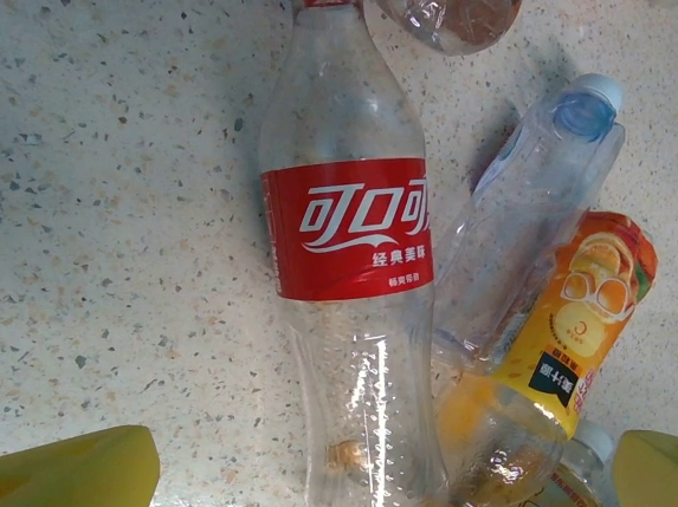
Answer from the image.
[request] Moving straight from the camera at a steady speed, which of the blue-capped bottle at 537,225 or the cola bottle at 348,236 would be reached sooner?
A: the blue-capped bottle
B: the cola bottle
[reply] B
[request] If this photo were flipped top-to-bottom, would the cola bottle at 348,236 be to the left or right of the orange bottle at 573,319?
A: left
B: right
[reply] A
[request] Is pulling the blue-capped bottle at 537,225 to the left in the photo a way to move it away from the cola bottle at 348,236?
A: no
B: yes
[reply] A
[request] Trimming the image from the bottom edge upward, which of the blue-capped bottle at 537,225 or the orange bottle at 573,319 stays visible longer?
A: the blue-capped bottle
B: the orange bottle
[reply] A
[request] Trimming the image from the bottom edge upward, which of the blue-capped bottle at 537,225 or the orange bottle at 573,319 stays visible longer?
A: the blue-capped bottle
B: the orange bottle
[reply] A
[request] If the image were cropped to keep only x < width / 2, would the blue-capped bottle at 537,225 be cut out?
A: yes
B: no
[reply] A
